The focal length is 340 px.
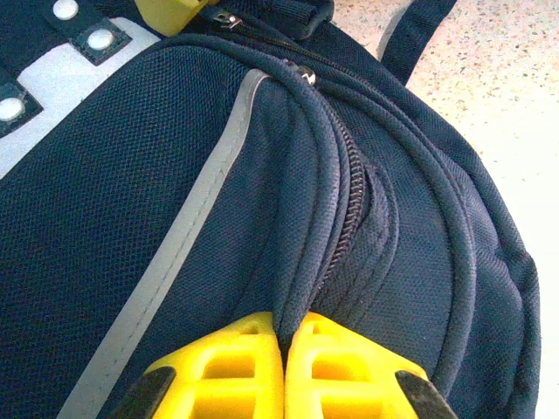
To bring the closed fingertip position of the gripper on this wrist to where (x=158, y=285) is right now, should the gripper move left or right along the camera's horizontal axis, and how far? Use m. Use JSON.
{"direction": "left", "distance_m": 0.040}

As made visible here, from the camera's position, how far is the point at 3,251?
11.8cm

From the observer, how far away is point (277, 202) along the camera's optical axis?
109mm

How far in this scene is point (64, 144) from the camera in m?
0.130

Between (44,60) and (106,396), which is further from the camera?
(44,60)

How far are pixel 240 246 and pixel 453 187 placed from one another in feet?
0.271

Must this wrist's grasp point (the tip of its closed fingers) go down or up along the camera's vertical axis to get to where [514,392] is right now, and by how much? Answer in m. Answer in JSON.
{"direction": "down", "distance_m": 0.037}

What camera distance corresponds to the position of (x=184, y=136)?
0.125 m

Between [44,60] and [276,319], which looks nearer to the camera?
[276,319]

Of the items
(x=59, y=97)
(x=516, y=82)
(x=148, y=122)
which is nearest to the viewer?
(x=148, y=122)

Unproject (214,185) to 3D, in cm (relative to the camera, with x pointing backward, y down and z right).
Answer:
(-11.7, -0.8, -2.2)

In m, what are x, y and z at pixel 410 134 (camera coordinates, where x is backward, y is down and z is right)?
(-0.134, -0.029, 0.052)

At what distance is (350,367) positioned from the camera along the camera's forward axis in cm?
7.0

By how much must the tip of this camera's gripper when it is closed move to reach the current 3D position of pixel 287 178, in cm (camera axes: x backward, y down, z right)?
(-0.8, -4.3, 0.1)

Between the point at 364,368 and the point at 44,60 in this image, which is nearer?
the point at 364,368

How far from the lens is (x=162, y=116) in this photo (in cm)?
12.7

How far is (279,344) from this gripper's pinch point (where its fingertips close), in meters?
0.019

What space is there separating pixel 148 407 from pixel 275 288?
1.59 inches

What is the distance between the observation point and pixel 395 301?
109mm

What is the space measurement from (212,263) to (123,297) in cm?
3.2

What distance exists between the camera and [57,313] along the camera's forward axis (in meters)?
0.112

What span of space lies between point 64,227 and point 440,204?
137 millimetres

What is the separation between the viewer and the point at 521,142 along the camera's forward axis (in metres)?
0.206

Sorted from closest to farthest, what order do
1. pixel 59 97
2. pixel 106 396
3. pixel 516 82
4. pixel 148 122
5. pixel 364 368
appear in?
pixel 364 368, pixel 106 396, pixel 148 122, pixel 59 97, pixel 516 82

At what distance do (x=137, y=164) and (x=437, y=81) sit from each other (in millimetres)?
197

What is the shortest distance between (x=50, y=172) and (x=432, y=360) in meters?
0.150

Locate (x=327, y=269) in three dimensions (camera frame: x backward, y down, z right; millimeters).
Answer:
(-90, 16, 13)
